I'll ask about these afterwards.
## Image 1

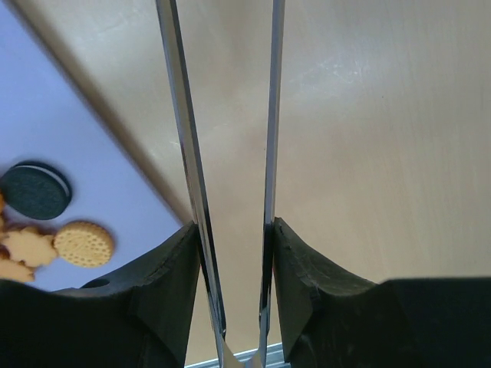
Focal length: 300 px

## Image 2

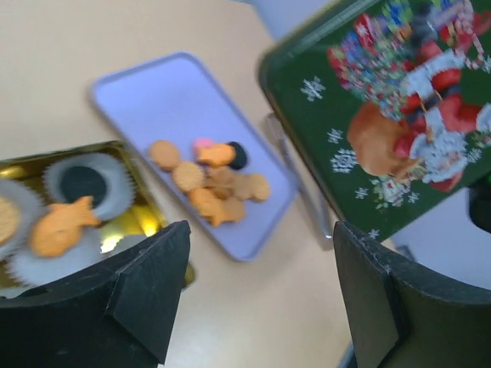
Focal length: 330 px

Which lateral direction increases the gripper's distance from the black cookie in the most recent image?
right
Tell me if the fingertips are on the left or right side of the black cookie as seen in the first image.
right
